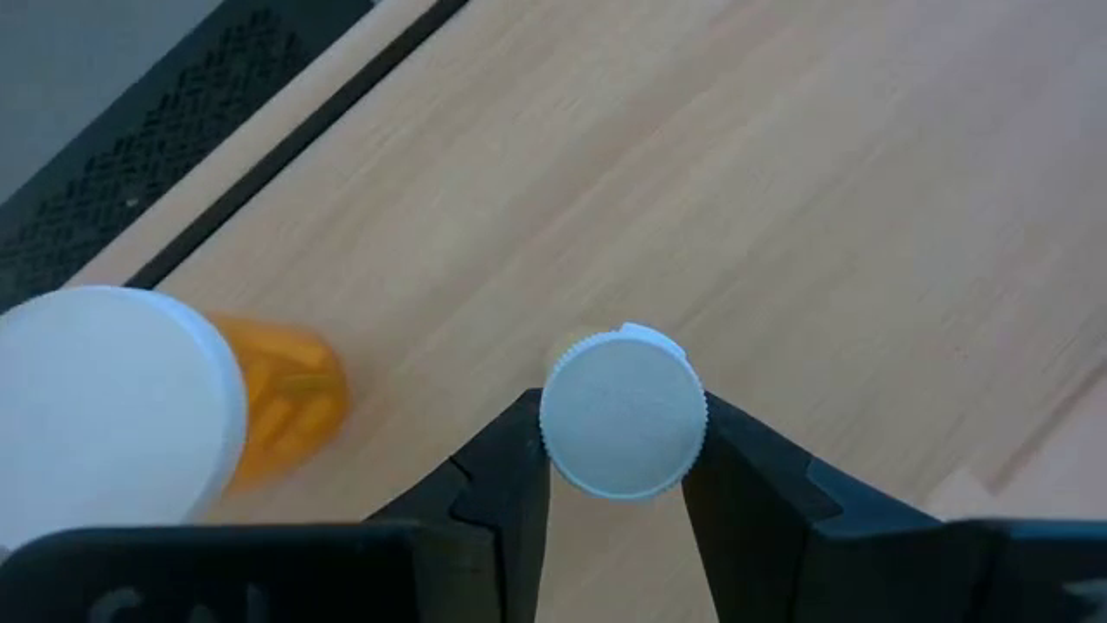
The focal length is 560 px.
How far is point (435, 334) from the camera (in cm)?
15.9
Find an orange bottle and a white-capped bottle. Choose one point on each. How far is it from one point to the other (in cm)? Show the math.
Orange bottle: at (165, 407), depth ≈ 9.1 cm
White-capped bottle: at (623, 412), depth ≈ 8.9 cm
Gap across the image ≈ 7.5 cm
Depth gap = 9.1 - 8.9 = 0.2 cm
Total distance = √(gap across the image² + depth gap²) = √(7.5² + 0.2²) = 7.5 cm
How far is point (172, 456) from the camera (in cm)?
9.1
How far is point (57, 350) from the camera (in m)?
0.089
